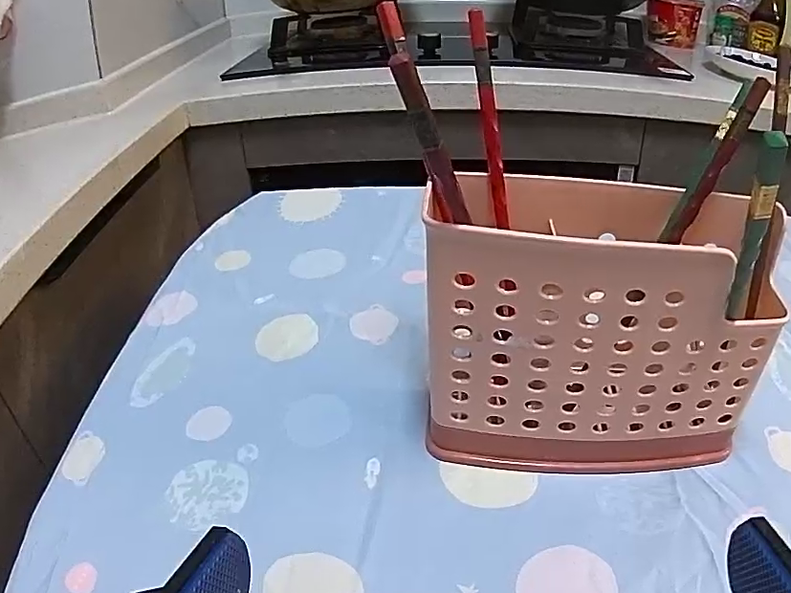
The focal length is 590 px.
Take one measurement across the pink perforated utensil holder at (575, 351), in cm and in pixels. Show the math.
Real size ~ 16.0 cm
Edge pixels: (605, 182), (605, 472)
Size in the image = 472 - 182 = 290 px
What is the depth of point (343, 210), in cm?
52.9
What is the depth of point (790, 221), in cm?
59.3
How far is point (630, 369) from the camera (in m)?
0.281
